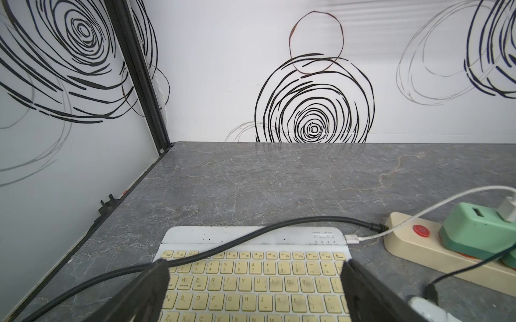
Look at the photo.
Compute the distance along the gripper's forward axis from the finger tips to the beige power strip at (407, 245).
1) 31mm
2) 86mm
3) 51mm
2) 86mm
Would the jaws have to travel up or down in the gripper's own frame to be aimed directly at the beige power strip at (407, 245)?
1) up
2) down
2) down
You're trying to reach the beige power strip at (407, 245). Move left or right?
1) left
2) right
2) right
